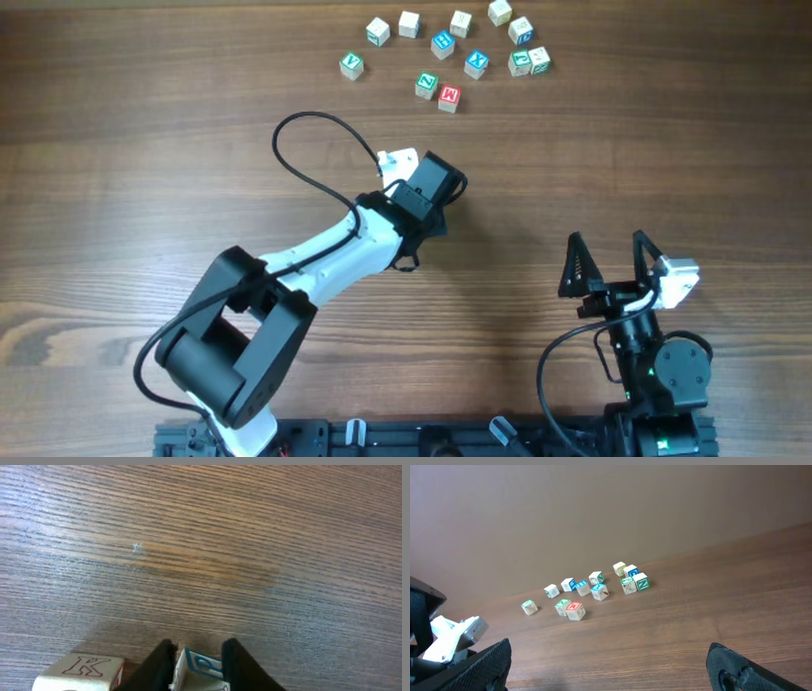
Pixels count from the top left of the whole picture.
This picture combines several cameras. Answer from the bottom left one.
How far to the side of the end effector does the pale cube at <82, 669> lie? Looks like 2.1 in left.
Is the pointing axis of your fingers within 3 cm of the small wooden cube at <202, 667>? yep
